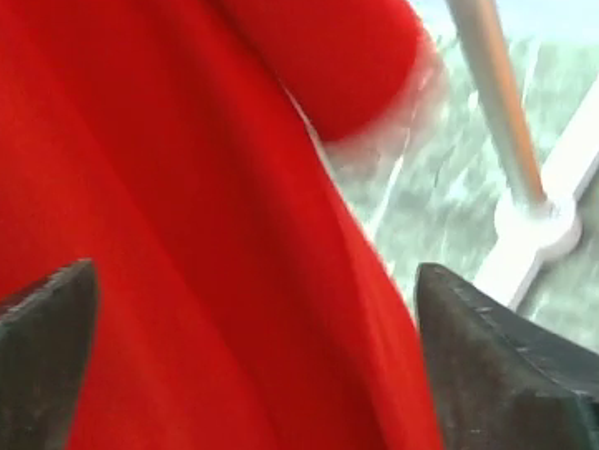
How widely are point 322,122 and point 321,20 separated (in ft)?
0.108

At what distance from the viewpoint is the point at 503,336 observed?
0.100m

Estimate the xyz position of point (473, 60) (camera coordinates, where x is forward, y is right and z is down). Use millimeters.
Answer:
(367, 98, -93)

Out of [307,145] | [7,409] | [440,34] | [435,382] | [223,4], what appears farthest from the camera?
[440,34]

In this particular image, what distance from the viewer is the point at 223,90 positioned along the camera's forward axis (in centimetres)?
20.4

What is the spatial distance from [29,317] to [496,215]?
43.3 centimetres

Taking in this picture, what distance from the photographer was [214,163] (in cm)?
21.8

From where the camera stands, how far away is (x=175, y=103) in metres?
0.210

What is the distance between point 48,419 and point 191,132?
0.382 feet

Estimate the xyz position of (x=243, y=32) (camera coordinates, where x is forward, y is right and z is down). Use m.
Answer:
(0.201, -0.018, -0.060)

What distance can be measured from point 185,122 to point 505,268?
1.078ft

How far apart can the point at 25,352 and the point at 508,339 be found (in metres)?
0.077

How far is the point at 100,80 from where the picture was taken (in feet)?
0.685

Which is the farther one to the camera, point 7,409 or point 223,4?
point 223,4

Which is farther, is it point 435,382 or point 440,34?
point 440,34

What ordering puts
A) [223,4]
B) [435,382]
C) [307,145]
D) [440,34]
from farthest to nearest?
1. [440,34]
2. [307,145]
3. [223,4]
4. [435,382]

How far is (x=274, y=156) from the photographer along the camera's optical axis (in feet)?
0.701

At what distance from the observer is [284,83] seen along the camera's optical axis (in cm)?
20.9

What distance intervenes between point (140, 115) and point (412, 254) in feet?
1.186

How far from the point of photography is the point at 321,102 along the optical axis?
20.8 centimetres

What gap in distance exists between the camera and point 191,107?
0.210 m

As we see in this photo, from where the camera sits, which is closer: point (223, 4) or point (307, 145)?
point (223, 4)

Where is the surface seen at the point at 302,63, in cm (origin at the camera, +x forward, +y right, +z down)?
(20.2, 0.1, -5.0)
